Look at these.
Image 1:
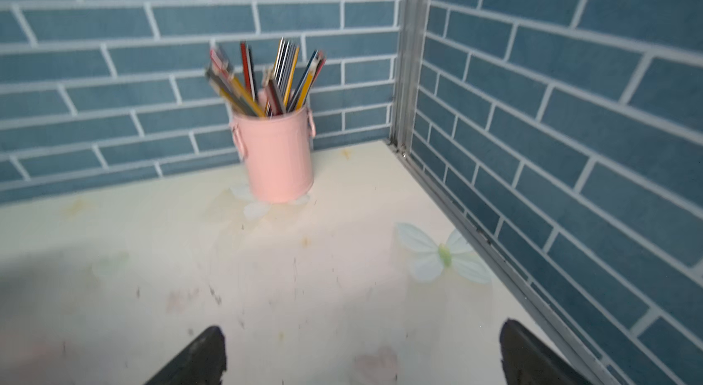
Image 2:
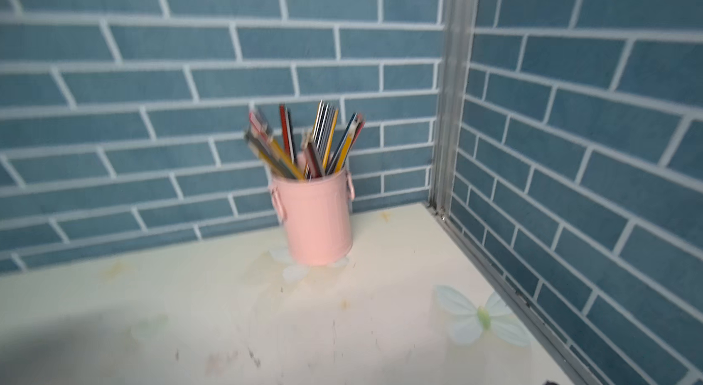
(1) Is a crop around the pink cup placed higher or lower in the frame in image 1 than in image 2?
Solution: Higher.
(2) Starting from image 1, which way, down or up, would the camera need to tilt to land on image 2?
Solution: Up.
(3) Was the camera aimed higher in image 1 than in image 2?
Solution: No.
